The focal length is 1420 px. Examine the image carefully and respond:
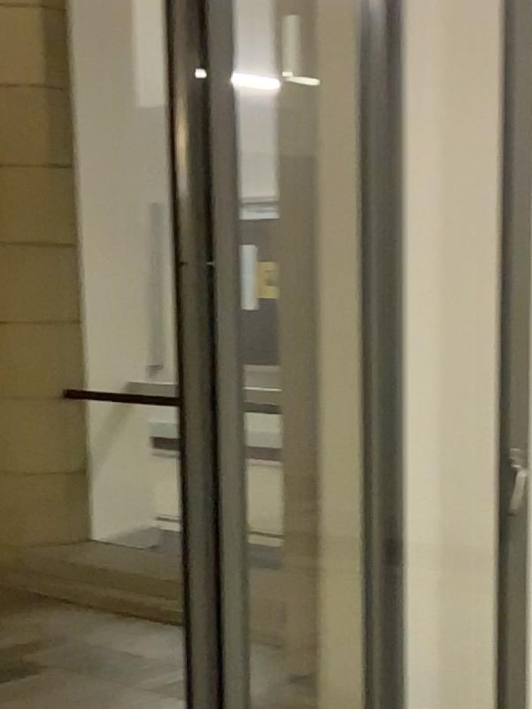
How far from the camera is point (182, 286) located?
3605 millimetres

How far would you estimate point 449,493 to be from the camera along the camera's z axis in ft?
14.0

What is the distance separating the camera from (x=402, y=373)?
13.8ft

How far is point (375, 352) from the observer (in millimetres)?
3702

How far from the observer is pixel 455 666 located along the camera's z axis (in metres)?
4.35

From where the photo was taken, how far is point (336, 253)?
3652mm

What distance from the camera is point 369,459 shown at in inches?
147

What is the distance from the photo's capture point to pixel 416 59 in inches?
168

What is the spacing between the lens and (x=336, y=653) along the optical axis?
4158 millimetres
